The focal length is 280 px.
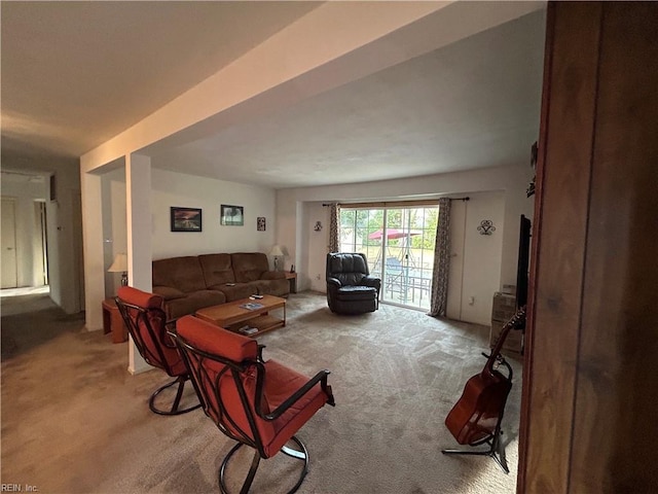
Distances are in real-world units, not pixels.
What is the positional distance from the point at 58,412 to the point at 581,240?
321 centimetres

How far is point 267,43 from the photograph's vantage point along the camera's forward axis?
1289 millimetres

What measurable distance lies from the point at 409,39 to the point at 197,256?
475cm

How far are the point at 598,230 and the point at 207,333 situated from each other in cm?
146

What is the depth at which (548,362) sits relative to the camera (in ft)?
2.47

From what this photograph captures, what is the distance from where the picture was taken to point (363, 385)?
257cm

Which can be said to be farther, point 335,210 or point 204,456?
point 335,210

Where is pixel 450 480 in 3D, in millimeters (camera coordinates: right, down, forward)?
(695, 1329, 1615)

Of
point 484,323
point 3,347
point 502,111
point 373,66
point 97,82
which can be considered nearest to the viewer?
point 373,66

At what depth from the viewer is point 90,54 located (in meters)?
1.39

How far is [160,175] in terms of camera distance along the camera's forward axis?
14.7 feet

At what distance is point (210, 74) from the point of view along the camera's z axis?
5.27 feet

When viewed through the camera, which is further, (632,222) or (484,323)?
(484,323)

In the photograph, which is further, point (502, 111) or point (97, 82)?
point (502, 111)

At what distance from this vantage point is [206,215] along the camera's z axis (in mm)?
5176

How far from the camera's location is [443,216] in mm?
4488

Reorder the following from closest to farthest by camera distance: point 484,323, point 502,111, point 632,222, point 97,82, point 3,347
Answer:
point 632,222 < point 97,82 < point 502,111 < point 3,347 < point 484,323

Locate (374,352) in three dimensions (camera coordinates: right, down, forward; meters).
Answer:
(0.52, 1.21, 3.24)

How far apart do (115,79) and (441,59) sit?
1819mm

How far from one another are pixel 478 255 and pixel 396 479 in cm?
353

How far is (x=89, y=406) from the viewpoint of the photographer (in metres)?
2.17

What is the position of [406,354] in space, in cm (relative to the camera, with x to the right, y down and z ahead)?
(88, 122, 321)

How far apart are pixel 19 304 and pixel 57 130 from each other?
4199mm
